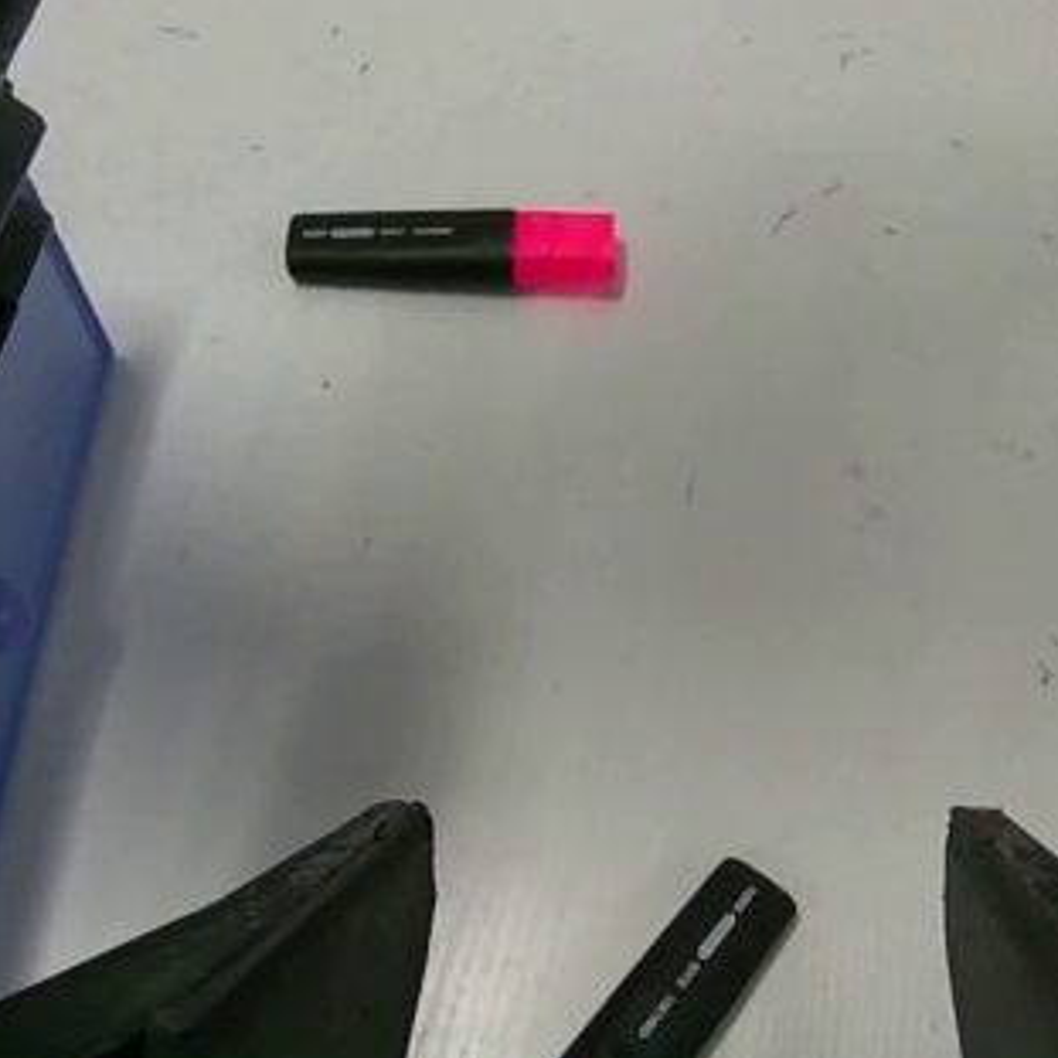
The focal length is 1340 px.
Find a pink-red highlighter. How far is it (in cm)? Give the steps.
Pixel: (457, 250)
Edges: (287, 253), (620, 253)
Apparent size = 620 - 287 = 333 px
Actual size ≈ 10.6 cm
Distance from the camera = focal length * actual size / apparent size = 1340 * 10.6 / 333 = 42.7 cm
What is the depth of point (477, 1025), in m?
0.337
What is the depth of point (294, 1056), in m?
0.106
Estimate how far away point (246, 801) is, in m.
0.357
